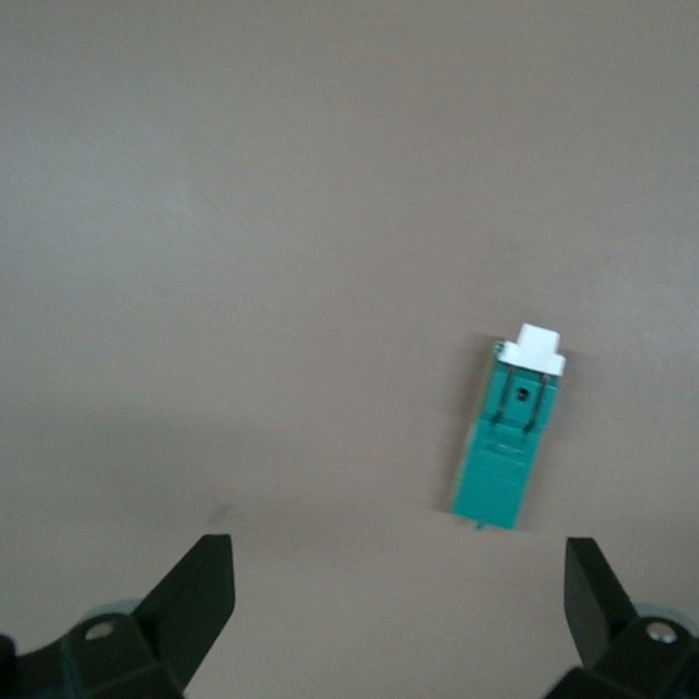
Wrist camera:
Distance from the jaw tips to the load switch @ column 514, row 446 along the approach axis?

20.2 cm

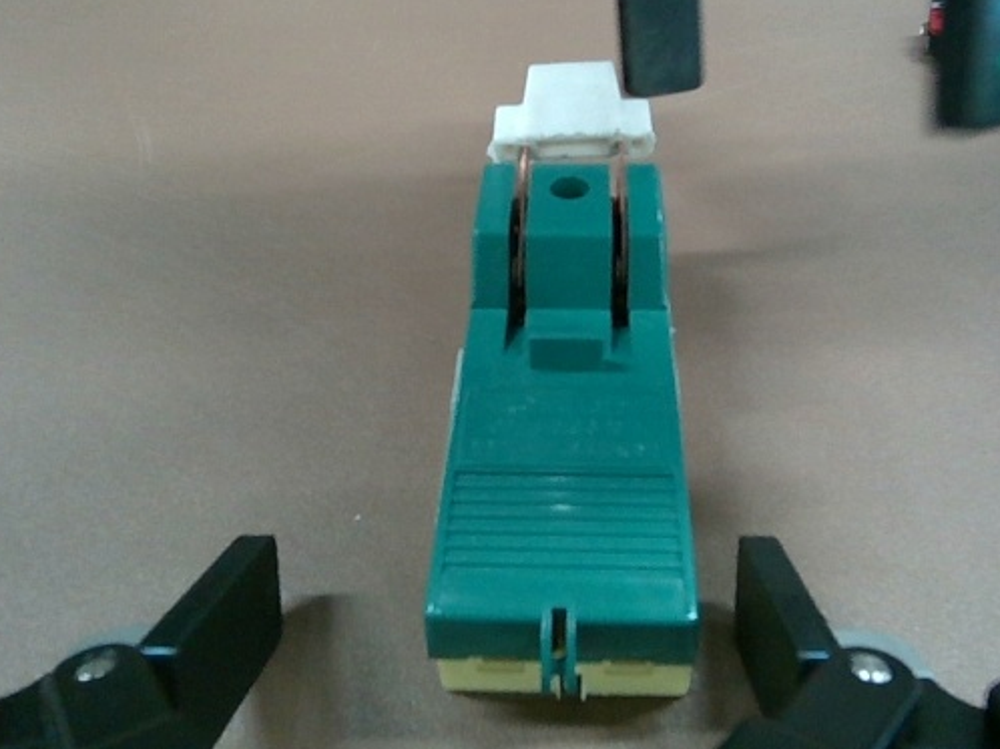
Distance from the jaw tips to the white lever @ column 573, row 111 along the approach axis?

3.5 cm

